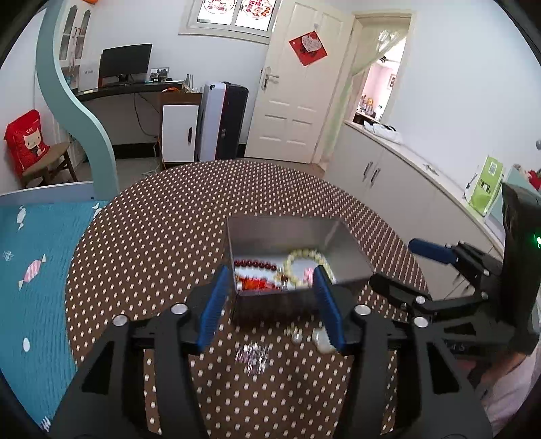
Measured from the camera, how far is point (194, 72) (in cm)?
151.6

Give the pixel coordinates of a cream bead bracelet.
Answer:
(304, 253)

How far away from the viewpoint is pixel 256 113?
6.386 feet

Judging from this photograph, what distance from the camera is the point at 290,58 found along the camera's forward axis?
1609mm

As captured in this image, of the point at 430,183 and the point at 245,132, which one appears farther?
the point at 245,132

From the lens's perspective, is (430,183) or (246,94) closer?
(430,183)

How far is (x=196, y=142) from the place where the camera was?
159.8 cm

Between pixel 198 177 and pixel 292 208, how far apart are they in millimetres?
195

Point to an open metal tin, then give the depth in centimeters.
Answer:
(281, 233), 25.1 centimeters

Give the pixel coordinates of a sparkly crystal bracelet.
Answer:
(254, 355)

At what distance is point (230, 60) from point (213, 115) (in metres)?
0.709

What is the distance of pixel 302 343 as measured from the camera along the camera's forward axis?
18.7cm

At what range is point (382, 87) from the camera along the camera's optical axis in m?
3.520

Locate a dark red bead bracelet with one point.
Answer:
(254, 264)

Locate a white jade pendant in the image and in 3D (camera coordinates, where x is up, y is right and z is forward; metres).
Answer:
(321, 338), at (-0.127, 0.053, 0.187)

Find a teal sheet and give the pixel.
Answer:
[34, 253]

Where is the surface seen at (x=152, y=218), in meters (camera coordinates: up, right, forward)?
(-0.001, -0.176, 0.274)

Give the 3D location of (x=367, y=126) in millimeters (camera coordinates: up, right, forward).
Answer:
(610, 639, 1182)

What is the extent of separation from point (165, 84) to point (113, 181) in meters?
1.037

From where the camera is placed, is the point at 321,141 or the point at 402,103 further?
the point at 321,141

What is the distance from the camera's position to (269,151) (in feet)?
7.473

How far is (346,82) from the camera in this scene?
191.8 cm

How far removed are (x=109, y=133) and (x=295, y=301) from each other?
2.389m
